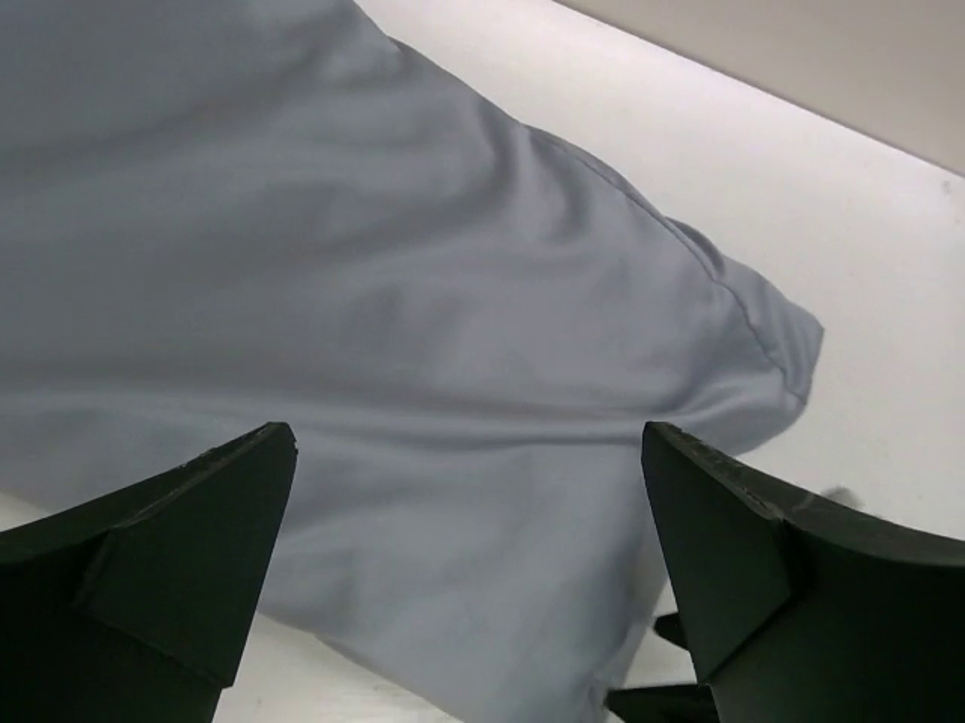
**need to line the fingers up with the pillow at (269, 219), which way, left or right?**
left

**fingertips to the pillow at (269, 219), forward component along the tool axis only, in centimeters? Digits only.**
19.1

